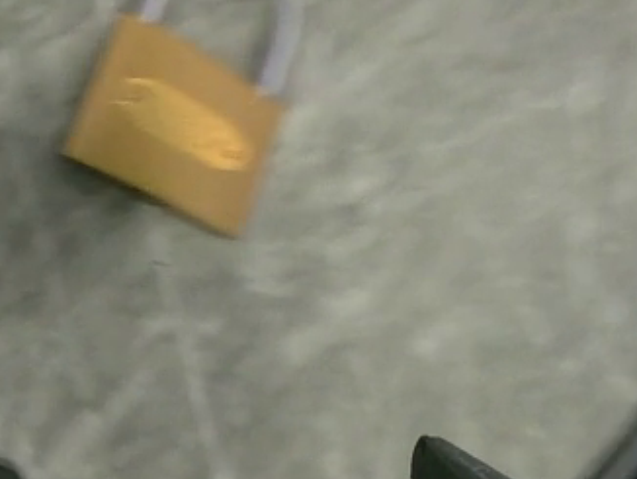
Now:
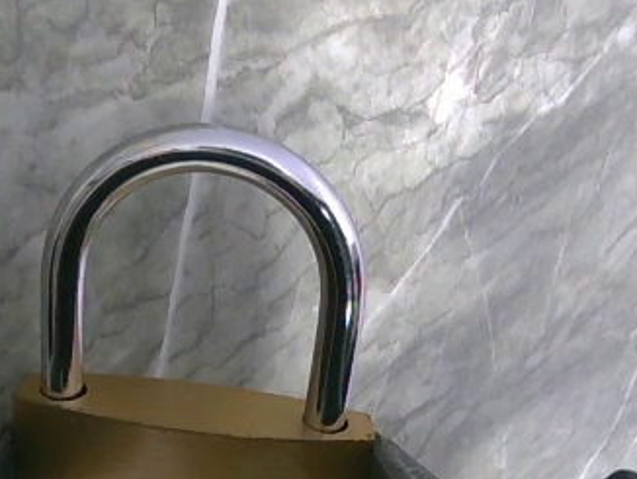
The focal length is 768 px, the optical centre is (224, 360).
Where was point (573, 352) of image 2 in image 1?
[501, 127]
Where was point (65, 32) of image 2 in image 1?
[15, 10]
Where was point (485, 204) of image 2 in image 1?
[346, 33]
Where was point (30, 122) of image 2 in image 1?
[14, 63]
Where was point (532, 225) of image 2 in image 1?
[398, 38]
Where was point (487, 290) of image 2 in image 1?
[383, 93]
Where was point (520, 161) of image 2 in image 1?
out of view
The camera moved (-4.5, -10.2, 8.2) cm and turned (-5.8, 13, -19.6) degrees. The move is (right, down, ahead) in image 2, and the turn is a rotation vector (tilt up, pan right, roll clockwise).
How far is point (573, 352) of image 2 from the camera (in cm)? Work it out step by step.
In image 1: (501, 127)
Lens distortion: small
With the camera's turn undone = (501, 127) rotated by (5.8, -13, 19.6) degrees = (396, 134)
Shift in y = 134 - 352 = -218 px
Pixels from centre = 134 - 360 = -226 px
Depth = (focal length × move down - pixels from centre × move ahead) / shift = (768 × (-10.2) - (-226) × 8.2) / (-218) = (-7833.6 - (-1853.2)) / (-218) = -5980.4 / (-218) = 27.4 cm
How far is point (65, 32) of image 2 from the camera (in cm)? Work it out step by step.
In image 1: (15, 10)
Lens distortion: small
With the camera's turn undone = (15, 10) rotated by (5.8, -13, 19.6) degrees = (-35, -210)
Shift in y = -210 - 32 = -242 px
Pixels from centre = -210 - 360 = -570 px
Depth = (focal length × move down - pixels from centre × move ahead) / shift = (768 × (-10.2) - (-570) × 8.2) / (-242) = (-7833.6 - (-4674)) / (-242) = -3159.6 / (-242) = 13.1 cm
